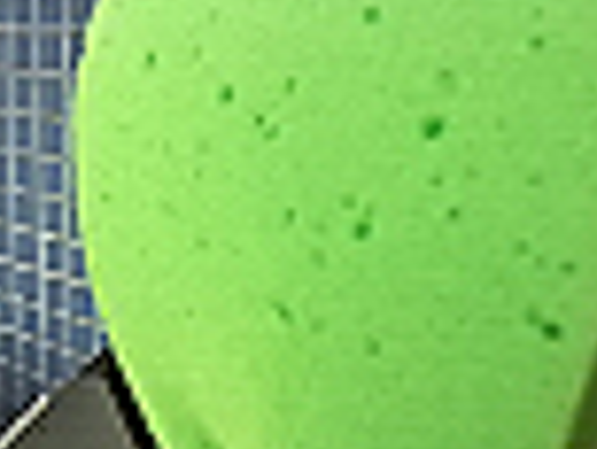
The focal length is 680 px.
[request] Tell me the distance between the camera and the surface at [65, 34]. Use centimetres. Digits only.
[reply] 83.2
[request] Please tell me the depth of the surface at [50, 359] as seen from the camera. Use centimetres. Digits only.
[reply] 93.8
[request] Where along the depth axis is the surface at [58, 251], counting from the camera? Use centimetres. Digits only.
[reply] 89.7
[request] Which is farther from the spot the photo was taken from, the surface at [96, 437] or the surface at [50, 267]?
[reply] surface at [50, 267]
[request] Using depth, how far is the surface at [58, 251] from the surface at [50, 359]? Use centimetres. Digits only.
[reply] 16.6
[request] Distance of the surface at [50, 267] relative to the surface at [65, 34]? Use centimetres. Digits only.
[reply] 31.0
